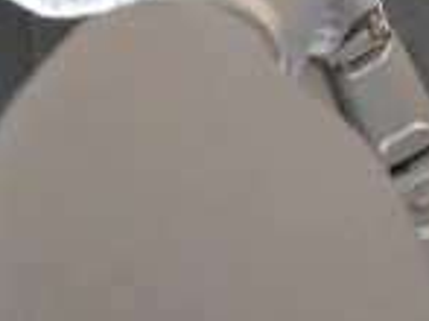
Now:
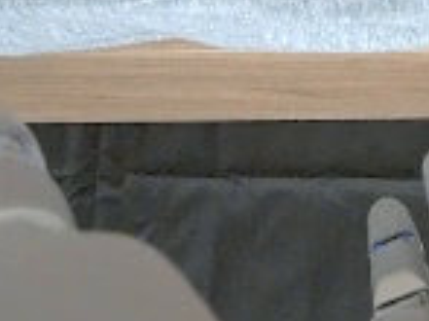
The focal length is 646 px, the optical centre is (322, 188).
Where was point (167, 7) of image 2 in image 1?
out of view
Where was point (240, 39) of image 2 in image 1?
out of view
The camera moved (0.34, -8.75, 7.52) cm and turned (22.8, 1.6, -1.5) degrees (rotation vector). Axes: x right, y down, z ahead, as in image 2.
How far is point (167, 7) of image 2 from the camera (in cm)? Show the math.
Match in image 1: out of view, so can't triangulate
Estimated depth ≈ 24.8 cm
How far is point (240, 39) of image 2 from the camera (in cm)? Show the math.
Match in image 1: out of view, so can't triangulate
Estimated depth ≈ 30.4 cm
